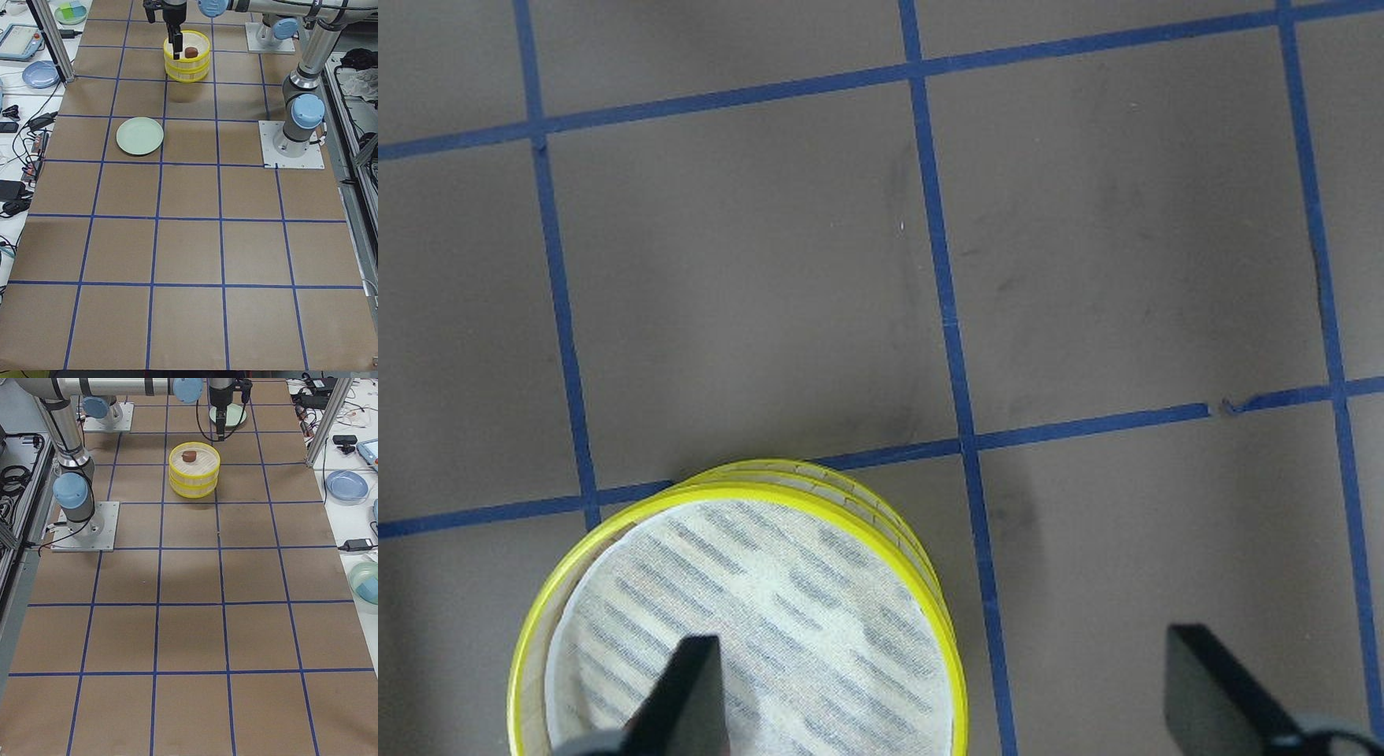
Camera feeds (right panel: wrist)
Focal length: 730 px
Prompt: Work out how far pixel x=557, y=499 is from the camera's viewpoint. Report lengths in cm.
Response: 46.6 cm

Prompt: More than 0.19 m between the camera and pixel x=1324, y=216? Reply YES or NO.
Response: YES

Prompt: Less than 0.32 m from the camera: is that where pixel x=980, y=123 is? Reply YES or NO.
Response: NO

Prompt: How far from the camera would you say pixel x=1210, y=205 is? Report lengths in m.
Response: 0.459 m

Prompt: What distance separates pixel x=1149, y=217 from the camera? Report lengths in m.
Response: 0.460 m

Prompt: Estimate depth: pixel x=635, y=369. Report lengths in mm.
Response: 465 mm

